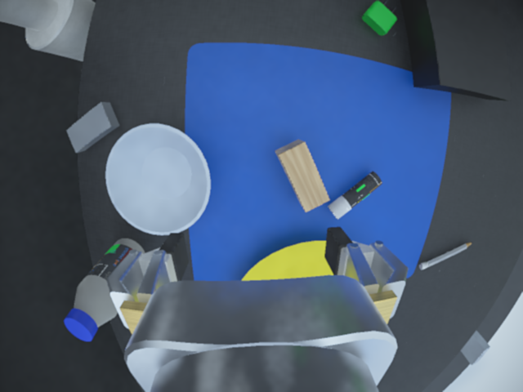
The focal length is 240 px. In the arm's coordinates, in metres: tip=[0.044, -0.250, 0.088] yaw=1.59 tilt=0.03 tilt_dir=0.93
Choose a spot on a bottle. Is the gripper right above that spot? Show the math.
Bottle: at (96, 293)
Going straight down, the gripper lands at: (251, 191)
Error right in the image ≈ -0.147 m
Error up in the image ≈ -0.059 m
Image right, in the arm's axes = (cos(yaw), sin(yaw)) = (cos(1.59), sin(1.59)) = (-0.019, 1.000)
Image up, in the arm's axes = (-sin(yaw), cos(yaw)) = (-1.000, -0.019)
Move = error right · image right + error up · image up = -0.147 · (-0.019, 1.000) + (-0.059) · (-1.000, -0.019) = (0.062, -0.146) m
New position = tip + move = (0.044, -0.250) + (0.062, -0.146) = (0.106, -0.396) m
Length of the move = √(0.062² + (-0.146)²) = 0.159 m
Lined up (within 0.02 m)? 0.159 ≥ 0.02, so no
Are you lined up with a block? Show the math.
Block: at (302, 175)
Going straight down, the gripper lands at: (251, 191)
Error right in the image ≈ 0.047 m
Error up in the image ≈ 0.023 m
Image right, in the arm's axes = (cos(yaw), sin(yaw)) = (cos(1.59), sin(1.59)) = (-0.019, 1.000)
Image up, in the arm's axes = (-sin(yaw), cos(yaw)) = (-1.000, -0.019)
Move = error right · image right + error up · image up = 0.047 · (-0.019, 1.000) + 0.023 · (-1.000, -0.019) = (-0.024, 0.047) m
New position = tip + move = (0.044, -0.250) + (-0.024, 0.047) = (0.020, -0.203) m
Length of the move = √((-0.024)² + 0.047²) = 0.053 m
Lined up (within 0.02 m)? 0.053 ≥ 0.02, so no
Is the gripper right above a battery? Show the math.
Battery: at (354, 194)
Going straight down, the gripper lands at: (251, 191)
Error right in the image ≈ 0.109 m
Error up in the image ≈ -0.003 m
Image right, in the arm's axes = (cos(yaw), sin(yaw)) = (cos(1.59), sin(1.59)) = (-0.019, 1.000)
Image up, in the arm's axes = (-sin(yaw), cos(yaw)) = (-1.000, -0.019)
Move = error right · image right + error up · image up = 0.109 · (-0.019, 1.000) + (-0.003) · (-1.000, -0.019) = (0.001, 0.109) m
New position = tip + move = (0.044, -0.250) + (0.001, 0.109) = (0.045, -0.141) m
Length of the move = √(0.001² + 0.109²) = 0.109 m
Lined up (within 0.02 m)? 0.109 ≥ 0.02, so no
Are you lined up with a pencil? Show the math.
Pencil: at (444, 256)
Going straight down, the gripper lands at: (251, 191)
Error right in the image ≈ 0.300 m
Error up in the image ≈ -0.118 m
Image right, in the arm's axes = (cos(yaw), sin(yaw)) = (cos(1.59), sin(1.59)) = (-0.019, 1.000)
Image up, in the arm's axes = (-sin(yaw), cos(yaw)) = (-1.000, -0.019)
Move = error right · image right + error up · image up = 0.300 · (-0.019, 1.000) + (-0.118) · (-1.000, -0.019) = (0.112, 0.302) m
New position = tip + move = (0.044, -0.250) + (0.112, 0.302) = (0.156, 0.052) m
Length of the move = √(0.112² + 0.302²) = 0.322 m
Lined up (within 0.02 m)? 0.322 ≥ 0.02, so no
